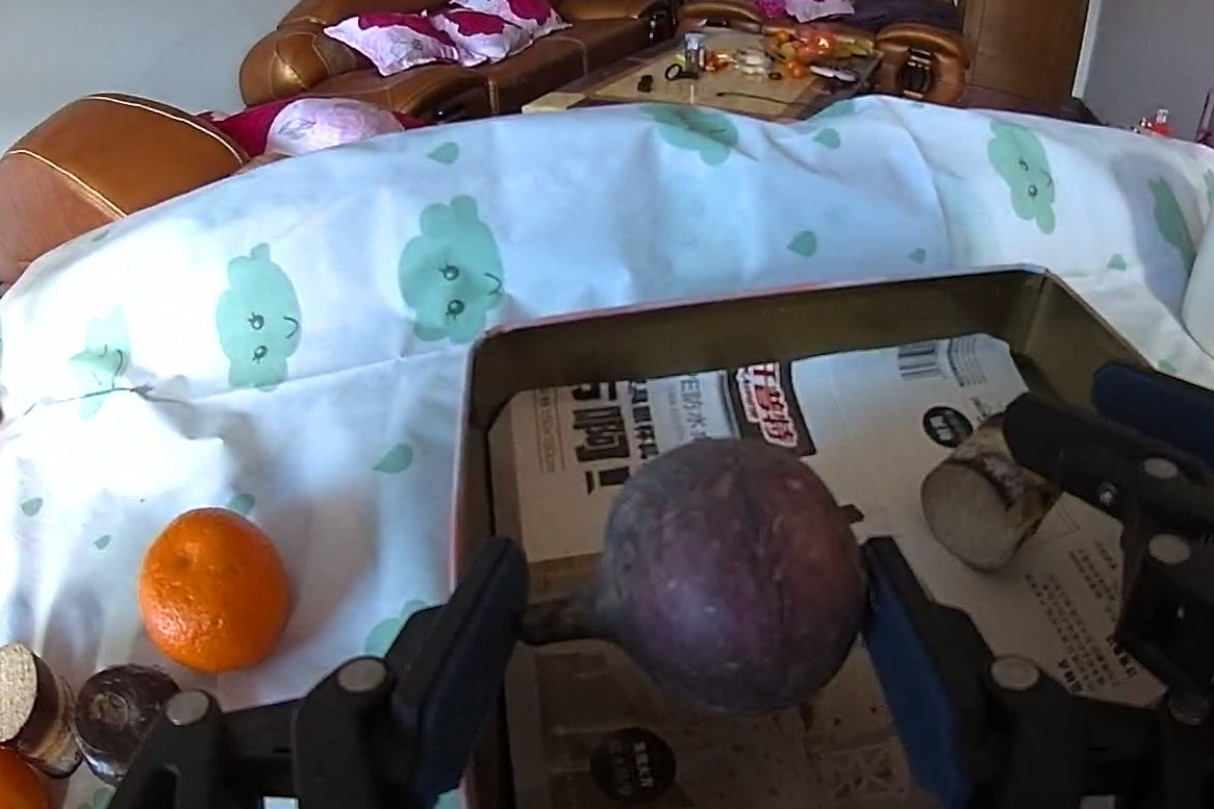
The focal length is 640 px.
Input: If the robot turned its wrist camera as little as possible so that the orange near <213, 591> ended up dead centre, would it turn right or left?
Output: left
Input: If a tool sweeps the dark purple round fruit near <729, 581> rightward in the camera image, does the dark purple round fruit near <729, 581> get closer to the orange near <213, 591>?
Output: no
